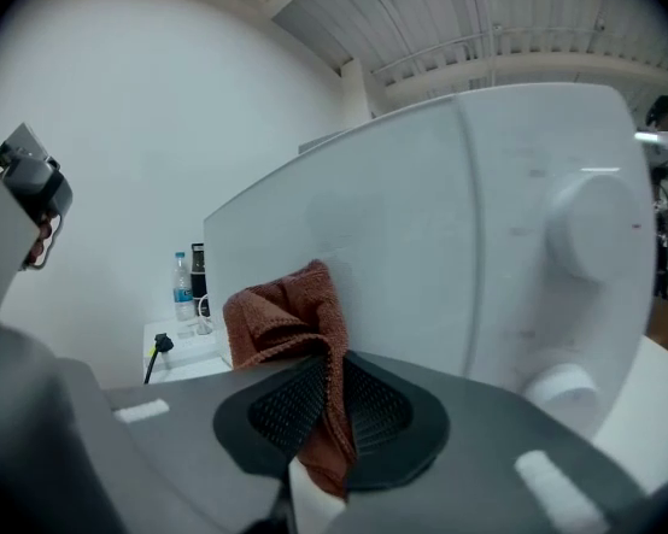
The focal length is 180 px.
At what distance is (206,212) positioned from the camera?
0.61m

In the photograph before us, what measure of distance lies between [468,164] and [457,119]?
0.079ft

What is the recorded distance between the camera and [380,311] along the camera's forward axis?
0.324 ft

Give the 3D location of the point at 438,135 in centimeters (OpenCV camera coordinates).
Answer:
(4.9, -6.3, 6.8)

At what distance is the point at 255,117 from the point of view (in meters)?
0.73

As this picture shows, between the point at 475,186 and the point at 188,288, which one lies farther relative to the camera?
the point at 188,288

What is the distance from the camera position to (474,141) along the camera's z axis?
0.192 ft

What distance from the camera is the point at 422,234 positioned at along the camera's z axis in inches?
3.16

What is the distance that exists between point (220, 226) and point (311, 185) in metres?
0.18

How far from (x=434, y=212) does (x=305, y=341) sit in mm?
98

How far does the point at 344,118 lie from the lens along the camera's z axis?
1.32 metres

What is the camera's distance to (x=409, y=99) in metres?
1.71

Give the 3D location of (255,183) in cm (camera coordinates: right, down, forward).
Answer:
(-7.8, -8.1, 16.2)

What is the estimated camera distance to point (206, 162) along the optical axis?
1.926 feet

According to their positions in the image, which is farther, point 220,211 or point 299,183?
point 220,211

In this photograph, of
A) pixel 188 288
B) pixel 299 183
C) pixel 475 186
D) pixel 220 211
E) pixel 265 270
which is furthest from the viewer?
pixel 188 288

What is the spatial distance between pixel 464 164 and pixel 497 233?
0.109 feet

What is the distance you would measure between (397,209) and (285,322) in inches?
3.58

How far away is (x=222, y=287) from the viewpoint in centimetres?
23.8

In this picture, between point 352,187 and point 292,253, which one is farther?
point 292,253

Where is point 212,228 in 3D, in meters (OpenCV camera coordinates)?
(-0.183, -0.057, 0.245)

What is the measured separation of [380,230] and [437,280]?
0.04m

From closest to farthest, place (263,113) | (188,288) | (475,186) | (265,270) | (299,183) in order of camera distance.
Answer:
(475,186) → (299,183) → (265,270) → (188,288) → (263,113)
